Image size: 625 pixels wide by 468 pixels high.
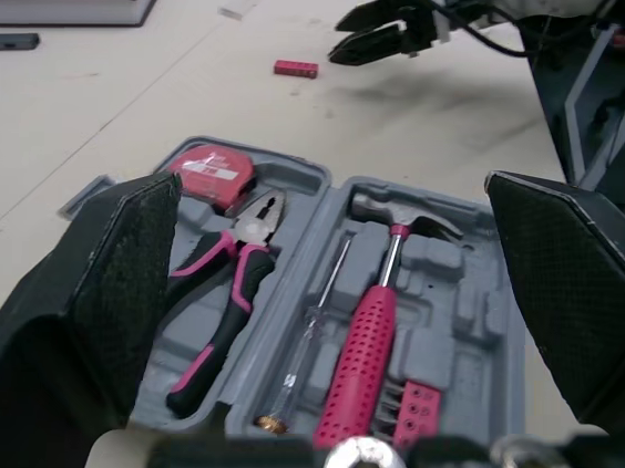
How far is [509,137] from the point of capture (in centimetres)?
39.1

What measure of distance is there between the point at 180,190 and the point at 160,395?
0.141 meters

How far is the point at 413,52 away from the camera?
404 millimetres

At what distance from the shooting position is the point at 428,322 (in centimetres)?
23.6

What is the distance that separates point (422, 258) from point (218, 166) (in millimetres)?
149

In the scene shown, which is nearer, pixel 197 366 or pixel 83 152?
pixel 197 366

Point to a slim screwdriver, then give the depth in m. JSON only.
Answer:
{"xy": [309, 338], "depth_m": 0.221}

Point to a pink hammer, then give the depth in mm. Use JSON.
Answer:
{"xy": [371, 332], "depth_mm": 215}

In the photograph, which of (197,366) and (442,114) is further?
(442,114)

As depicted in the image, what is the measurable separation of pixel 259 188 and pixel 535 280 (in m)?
0.245

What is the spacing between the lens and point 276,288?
9.09 inches

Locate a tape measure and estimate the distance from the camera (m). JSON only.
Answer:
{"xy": [209, 166], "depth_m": 0.296}

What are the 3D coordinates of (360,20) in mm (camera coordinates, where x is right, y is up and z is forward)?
(47, 208, 412)

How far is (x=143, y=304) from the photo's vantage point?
0.244 ft

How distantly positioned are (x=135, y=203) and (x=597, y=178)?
141.4 cm

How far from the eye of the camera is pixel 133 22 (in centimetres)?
55.0

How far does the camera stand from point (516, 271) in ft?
0.281

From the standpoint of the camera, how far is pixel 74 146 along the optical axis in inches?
14.50

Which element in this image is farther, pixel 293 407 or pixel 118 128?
pixel 118 128

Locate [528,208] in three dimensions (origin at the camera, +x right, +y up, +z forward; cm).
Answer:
(4.1, 0.5, 8.2)
